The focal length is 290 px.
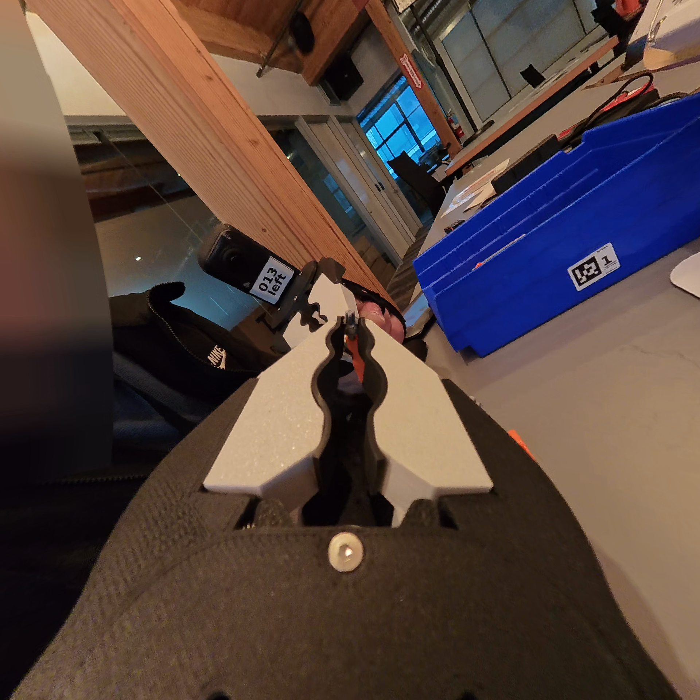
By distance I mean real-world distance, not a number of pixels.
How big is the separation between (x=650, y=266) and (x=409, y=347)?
0.272m

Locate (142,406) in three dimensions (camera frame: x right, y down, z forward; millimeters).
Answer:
(-215, 58, 303)

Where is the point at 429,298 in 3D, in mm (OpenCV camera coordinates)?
(126, -82, 464)

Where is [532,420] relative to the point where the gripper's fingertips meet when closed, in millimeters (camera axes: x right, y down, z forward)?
(151, 73, 92)

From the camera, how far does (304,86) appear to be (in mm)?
4287

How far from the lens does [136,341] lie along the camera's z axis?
33.2cm

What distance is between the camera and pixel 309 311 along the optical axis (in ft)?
0.833

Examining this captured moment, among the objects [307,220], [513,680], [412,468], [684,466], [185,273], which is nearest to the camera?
[513,680]

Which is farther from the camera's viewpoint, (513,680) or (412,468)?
(412,468)

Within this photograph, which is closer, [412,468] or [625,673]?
[625,673]

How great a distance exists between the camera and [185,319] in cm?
42.6

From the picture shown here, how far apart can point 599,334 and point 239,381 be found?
382 mm

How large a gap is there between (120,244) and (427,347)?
2.897 metres

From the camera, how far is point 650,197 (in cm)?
25.6

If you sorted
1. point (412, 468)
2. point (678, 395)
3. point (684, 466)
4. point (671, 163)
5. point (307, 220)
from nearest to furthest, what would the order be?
point (412, 468) < point (684, 466) < point (678, 395) < point (671, 163) < point (307, 220)

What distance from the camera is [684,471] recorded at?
16.0cm

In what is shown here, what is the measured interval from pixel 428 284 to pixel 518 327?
0.677 feet

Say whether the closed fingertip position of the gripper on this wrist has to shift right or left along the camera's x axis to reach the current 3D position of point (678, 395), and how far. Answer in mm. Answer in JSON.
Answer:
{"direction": "right", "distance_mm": 211}

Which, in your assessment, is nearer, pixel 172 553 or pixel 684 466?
pixel 172 553

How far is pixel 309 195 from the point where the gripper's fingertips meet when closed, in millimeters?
731

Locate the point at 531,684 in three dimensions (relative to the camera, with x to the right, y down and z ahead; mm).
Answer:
(23, 43, 37)

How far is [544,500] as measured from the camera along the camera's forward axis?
0.061 metres

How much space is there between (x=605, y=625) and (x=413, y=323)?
0.474 m

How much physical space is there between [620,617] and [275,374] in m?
0.090

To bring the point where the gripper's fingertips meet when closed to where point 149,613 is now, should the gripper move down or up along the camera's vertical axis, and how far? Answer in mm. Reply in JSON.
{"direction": "down", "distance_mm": 53}

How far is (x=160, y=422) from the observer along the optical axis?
305 millimetres

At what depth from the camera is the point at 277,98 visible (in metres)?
3.629
